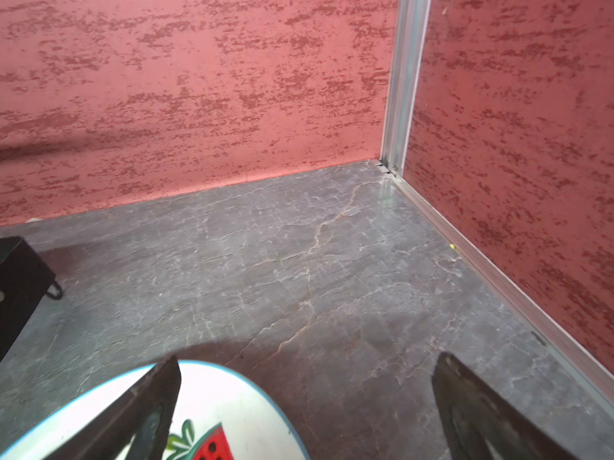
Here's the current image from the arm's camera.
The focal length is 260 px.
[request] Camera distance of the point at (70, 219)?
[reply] 15.2 in.
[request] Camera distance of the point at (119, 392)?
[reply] 6.7 in.
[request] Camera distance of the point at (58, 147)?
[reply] 14.5 in.
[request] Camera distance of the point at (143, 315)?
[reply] 10.0 in.
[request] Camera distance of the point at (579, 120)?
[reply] 8.7 in.
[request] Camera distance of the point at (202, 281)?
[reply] 11.1 in.
